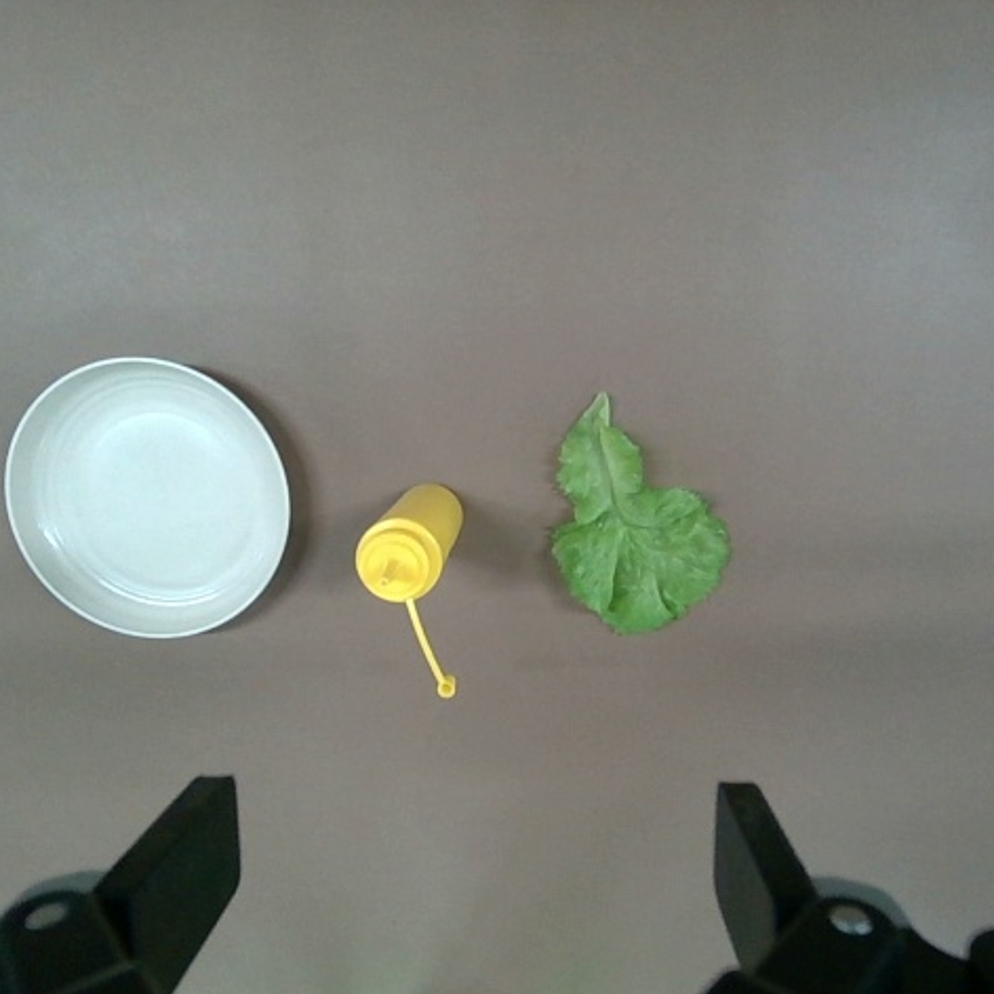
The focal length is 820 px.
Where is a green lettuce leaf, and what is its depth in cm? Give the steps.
Position in the image: (634, 533)
Edges: (557, 460), (691, 605)
Size in the image = √((691 − 557)² + (605 − 460)²) = 197 px
Physical size ≈ 14.3 cm
Distance from the camera = focal length × physical size / size in the image = 820 × 14.3 / 197 = 59.5 cm
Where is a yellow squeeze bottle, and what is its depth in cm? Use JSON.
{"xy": [413, 542], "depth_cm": 43.8}
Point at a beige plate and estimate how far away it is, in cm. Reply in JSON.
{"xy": [146, 493], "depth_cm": 58.1}
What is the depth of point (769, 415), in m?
0.572
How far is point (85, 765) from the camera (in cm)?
62.6
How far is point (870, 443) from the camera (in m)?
0.575
